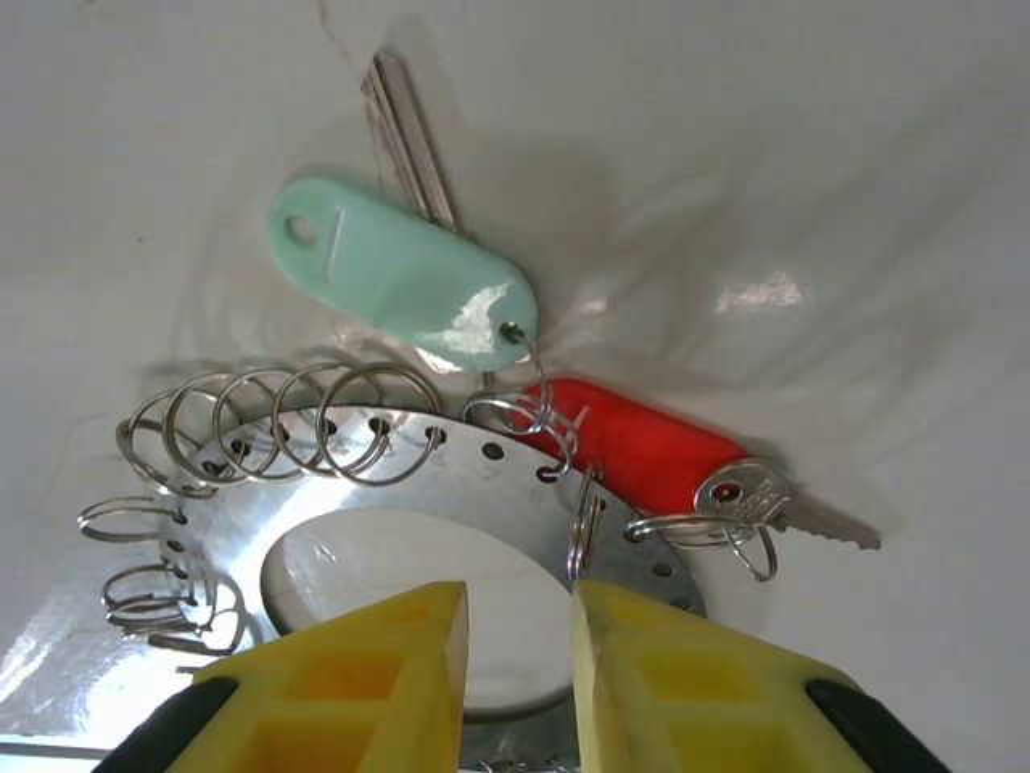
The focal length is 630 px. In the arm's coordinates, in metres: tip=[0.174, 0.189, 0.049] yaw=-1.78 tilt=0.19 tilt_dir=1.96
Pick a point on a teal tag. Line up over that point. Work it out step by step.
Teal tag: pixel (362, 256)
Where the gripper would land: (548, 462)
Offset right in the picture ≈ -0.033 m
Offset up in the picture ≈ 0.040 m
Picture right, in the arm's axes = (cos(yaw), sin(yaw)) = (cos(-1.78), sin(-1.78)) = (-0.208, -0.978)
Picture up, in the arm's axes = (-sin(yaw), cos(yaw)) = (0.978, -0.208)
Move = offset right × picture right + offset up × picture up = -0.033 × (-0.208, -0.978) + 0.040 × (0.978, -0.208) = (0.046, 0.024) m
New position = tip + move = (0.174, 0.189) + (0.046, 0.024) = (0.220, 0.213) m
Distance to move = √(0.046² + 0.024²) = 0.052 m
Lined up already (within 0.02 m)? 0.052 ≥ 0.02, so no
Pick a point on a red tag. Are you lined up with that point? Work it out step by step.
Red tag: pixel (655, 454)
Where the gripper would land: (548, 462)
Offset right in the picture ≈ 0.020 m
Offset up in the picture ≈ 0.004 m
Picture right, in the arm's axes = (cos(yaw), sin(yaw)) = (cos(-1.78), sin(-1.78)) = (-0.208, -0.978)
Picture up, in the arm's axes = (-sin(yaw), cos(yaw)) = (0.978, -0.208)
Move = offset right × picture right + offset up × picture up = 0.020 × (-0.208, -0.978) + 0.004 × (0.978, -0.208) = (0.000, -0.020) m
New position = tip + move = (0.174, 0.189) + (0.000, -0.020) = (0.174, 0.169) m
Distance to move = √(0.000² + (-0.020)²) = 0.02000 m
Lined up (within 0.02 m)? 0.02000 ≥ 0.02, so no
